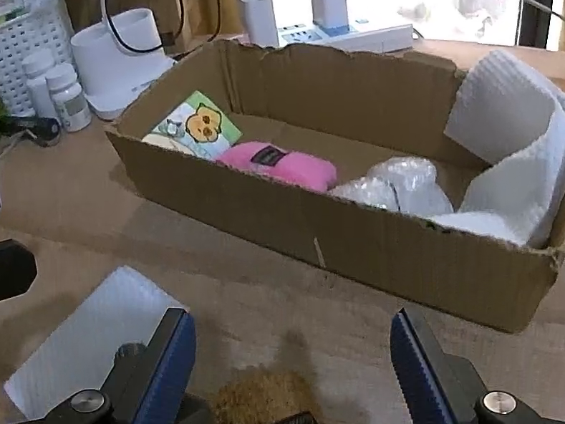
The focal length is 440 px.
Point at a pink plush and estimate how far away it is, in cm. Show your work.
Location: (312, 173)
Opposite edges: (228, 149), (336, 179)
Size in the image = sqrt((336 - 228)**2 + (179 - 149)**2) = 112 px
True size ~ 7.0 cm
Distance = focal length * true size / size in the image = 440 * 7.0 / 112 = 27.5 cm
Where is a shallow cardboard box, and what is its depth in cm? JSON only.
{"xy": [352, 108], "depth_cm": 29.8}
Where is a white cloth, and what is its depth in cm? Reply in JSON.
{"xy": [125, 309], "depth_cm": 21.8}
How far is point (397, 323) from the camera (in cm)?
11.4
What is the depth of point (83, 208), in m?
0.301
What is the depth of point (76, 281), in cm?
25.0
